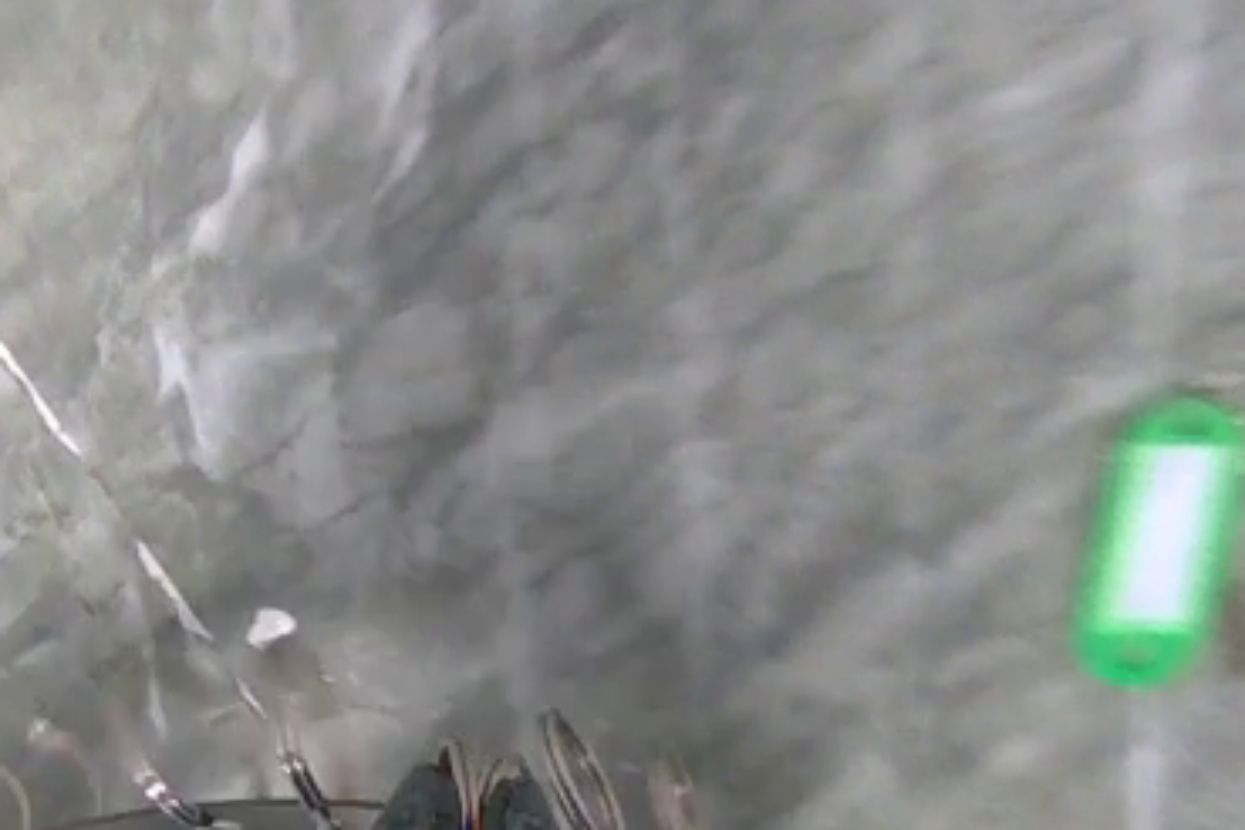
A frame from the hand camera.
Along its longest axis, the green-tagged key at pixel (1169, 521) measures 4.9cm.
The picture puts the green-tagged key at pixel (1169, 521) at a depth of 22.9cm.
